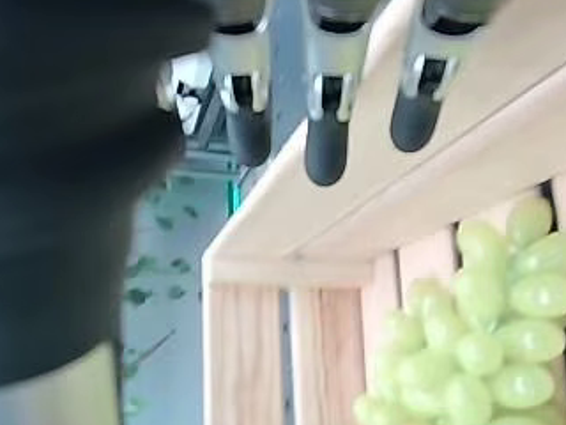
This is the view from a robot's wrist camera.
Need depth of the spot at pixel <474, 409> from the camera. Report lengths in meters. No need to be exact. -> 0.25 m.
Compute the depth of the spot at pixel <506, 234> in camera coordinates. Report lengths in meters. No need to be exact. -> 0.28 m.
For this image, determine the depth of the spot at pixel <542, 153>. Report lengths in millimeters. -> 244 mm.
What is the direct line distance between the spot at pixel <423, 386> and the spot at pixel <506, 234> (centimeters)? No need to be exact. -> 8 cm.
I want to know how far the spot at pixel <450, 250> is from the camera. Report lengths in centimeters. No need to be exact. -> 34 cm.
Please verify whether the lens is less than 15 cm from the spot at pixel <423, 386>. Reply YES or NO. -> NO.
